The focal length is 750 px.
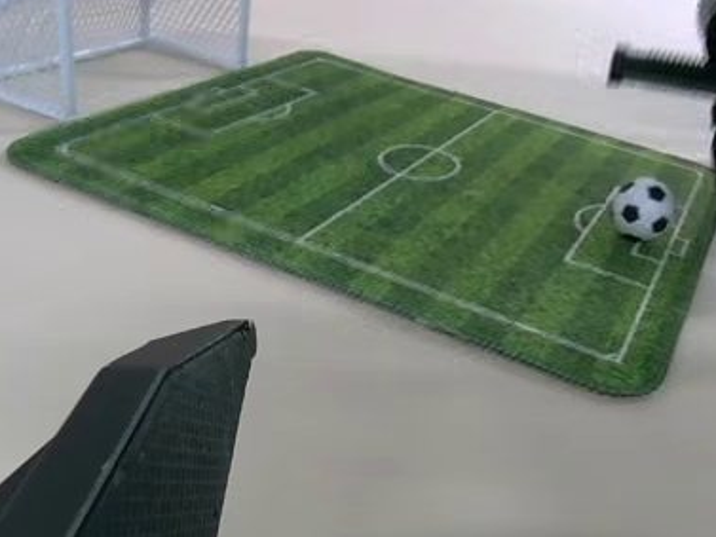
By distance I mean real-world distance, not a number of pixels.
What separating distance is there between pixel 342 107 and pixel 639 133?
0.502 ft

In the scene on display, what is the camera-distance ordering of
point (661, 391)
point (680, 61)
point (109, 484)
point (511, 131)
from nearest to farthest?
point (109, 484), point (661, 391), point (680, 61), point (511, 131)

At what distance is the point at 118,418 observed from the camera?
70 mm

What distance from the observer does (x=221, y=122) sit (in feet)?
1.038

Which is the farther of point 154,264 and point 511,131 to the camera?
point 511,131

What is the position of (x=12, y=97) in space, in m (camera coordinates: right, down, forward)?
(-0.131, -0.065, 0.307)

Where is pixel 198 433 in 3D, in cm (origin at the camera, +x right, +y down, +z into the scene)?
(-1.7, 1.8, 8.3)

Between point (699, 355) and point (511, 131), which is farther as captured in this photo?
point (511, 131)

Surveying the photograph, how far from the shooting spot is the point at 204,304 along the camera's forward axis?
0.214 metres

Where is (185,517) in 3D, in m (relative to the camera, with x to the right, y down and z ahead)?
(-0.017, 0.025, 0.078)

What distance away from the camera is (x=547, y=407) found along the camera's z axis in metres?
0.189

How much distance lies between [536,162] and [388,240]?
0.108 metres

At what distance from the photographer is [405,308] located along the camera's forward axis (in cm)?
21.7

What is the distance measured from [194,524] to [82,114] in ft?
0.842

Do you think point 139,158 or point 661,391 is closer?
point 661,391

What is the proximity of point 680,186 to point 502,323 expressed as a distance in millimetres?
154

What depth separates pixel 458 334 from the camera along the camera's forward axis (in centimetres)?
20.8

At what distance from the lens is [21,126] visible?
298 millimetres

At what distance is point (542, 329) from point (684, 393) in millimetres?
44

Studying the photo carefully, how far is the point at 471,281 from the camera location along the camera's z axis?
23.3 cm

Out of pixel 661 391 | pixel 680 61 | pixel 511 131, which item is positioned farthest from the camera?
pixel 511 131

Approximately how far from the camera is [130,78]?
13.72 inches

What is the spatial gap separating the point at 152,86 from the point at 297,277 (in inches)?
6.34
